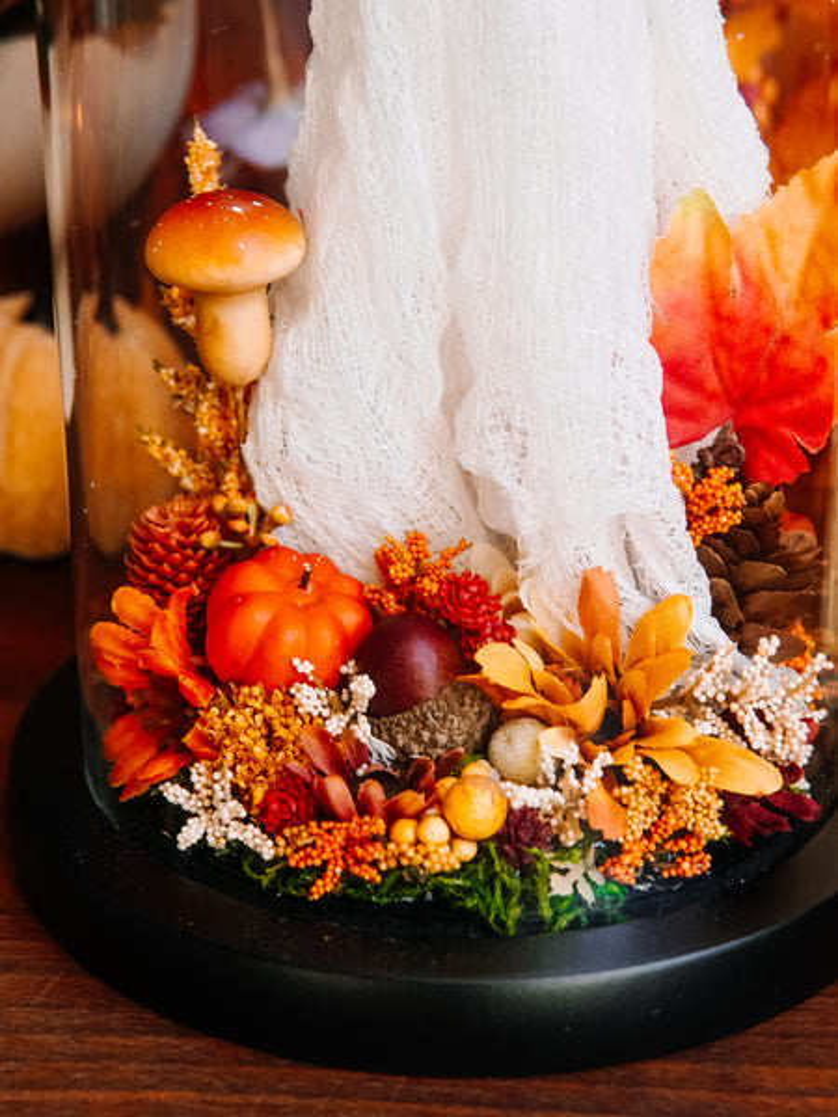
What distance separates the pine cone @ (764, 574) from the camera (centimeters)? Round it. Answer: Around 47cm
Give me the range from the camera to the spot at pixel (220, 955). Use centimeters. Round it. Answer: Around 42cm
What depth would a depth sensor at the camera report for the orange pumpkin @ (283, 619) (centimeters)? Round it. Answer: Around 45cm
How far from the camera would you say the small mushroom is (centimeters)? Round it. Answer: Around 44cm
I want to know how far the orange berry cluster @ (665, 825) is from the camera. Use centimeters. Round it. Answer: Around 43cm
